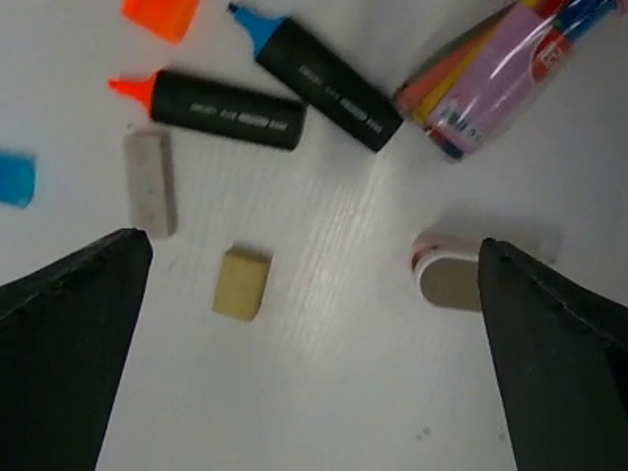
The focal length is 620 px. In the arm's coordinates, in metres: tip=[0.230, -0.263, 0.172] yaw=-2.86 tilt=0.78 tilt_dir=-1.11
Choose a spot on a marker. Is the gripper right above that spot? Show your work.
Marker: at (297, 59)
Where the gripper would land: (379, 178)
Offset right in the image ≈ -0.036 m
Offset up in the image ≈ 0.057 m
Image right, in the arm's axes = (cos(yaw), sin(yaw)) = (cos(-2.86), sin(-2.86)) = (-0.961, -0.278)
Image up, in the arm's axes = (-sin(yaw), cos(yaw)) = (0.278, -0.961)
Move = offset right * image right + offset up * image up = -0.036 * (-0.961, -0.278) + 0.057 * (0.278, -0.961) = (0.050, -0.045) m
New position = tip + move = (0.230, -0.263) + (0.050, -0.045) = (0.280, -0.308) m
Length of the move = sqrt(0.050^2 + (-0.045)^2) = 0.067 m
Lined up (within 0.02 m)? 0.067 >= 0.02, so no
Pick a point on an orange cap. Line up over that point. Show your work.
Orange cap: at (161, 3)
Where the gripper would land: (379, 178)
Offset right in the image ≈ -0.106 m
Offset up in the image ≈ 0.085 m
Image right, in the arm's axes = (cos(yaw), sin(yaw)) = (cos(-2.86), sin(-2.86)) = (-0.961, -0.278)
Image up, in the arm's axes = (-sin(yaw), cos(yaw)) = (0.278, -0.961)
Move = offset right * image right + offset up * image up = -0.106 * (-0.961, -0.278) + 0.085 * (0.278, -0.961) = (0.125, -0.052) m
New position = tip + move = (0.230, -0.263) + (0.125, -0.052) = (0.355, -0.315) m
Length of the move = sqrt(0.125^2 + (-0.052)^2) = 0.135 m
Lined up before moving (within 0.02 m)? 0.135 >= 0.02, so no
